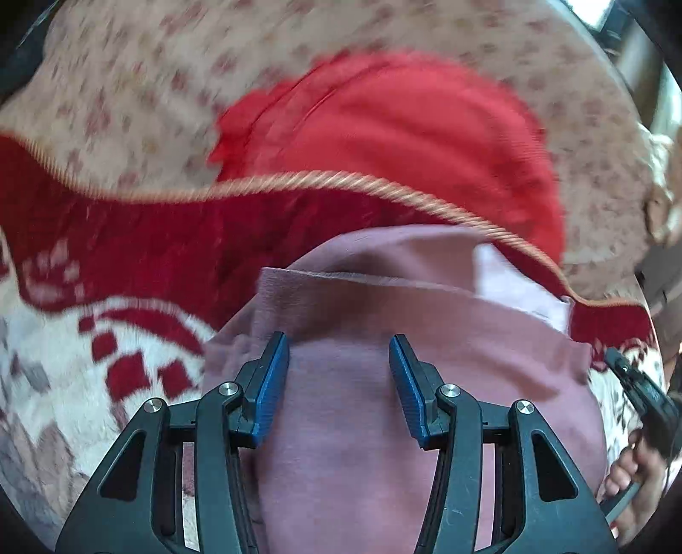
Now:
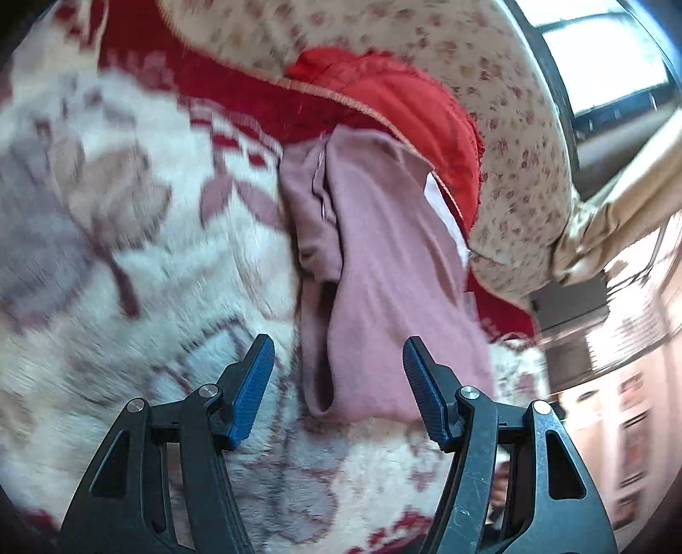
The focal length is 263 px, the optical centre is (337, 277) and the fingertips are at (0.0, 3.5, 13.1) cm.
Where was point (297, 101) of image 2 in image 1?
[214, 219]
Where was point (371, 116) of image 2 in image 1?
[334, 187]
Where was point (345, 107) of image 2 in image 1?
[285, 193]
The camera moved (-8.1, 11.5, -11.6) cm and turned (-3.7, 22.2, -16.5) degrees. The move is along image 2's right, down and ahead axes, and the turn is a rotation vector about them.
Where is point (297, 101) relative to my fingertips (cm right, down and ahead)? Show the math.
In image 1: (214, 219)
Lens distortion: large, but it mostly cancels out here
Without the rotation = (214, 219) rotated by (3.7, -22.2, 16.5) degrees = (85, 117)
Shift in x = 85 − 297 = -212 px
Pixels from centre = 85 − 337 = -252 px
Depth = (focal length × move right − pixels from centre × move ahead) ÷ shift = (263 × (-8.1) − (-252) × (-11.6)) ÷ (-212) = (-2130.3 − 2923.2) ÷ (-212) = -5053.5 ÷ (-212) = 23.8 cm
Right of the camera ≈ -4.3 cm
Down from the camera ≈ -19.3 cm
Offset = (right, down, depth) − fingertips = (-4.3, -19.3, 23.8) − (0.0, 3.5, 13.1) = (-4.3, -22.8, 10.7) cm
Is that point where the fingertips would close? no
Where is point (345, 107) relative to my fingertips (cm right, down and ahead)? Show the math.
In image 1: (285, 193)
Lens distortion: large, but it mostly cancels out here
Without the rotation = (285, 193) rotated by (3.7, -22.2, 16.5) degrees = (198, 130)
Shift in x = 198 − 345 = -147 px
Pixels from centre = 198 − 337 = -139 px
Depth = (focal length × move right − pixels from centre × move ahead) ÷ shift = (263 × (-8.1) − (-139) × (-11.6)) ÷ (-147) = (-2130.3 − 1612.4) ÷ (-147) = -3742.7 ÷ (-147) = 25.5 cm
Right of the camera ≈ 1.0 cm
Down from the camera ≈ -19.5 cm
Offset = (right, down, depth) − fingertips = (1.0, -19.5, 25.5) − (0.0, 3.5, 13.1) = (1.0, -23.0, 12.4) cm
Is that point where the fingertips would close? no
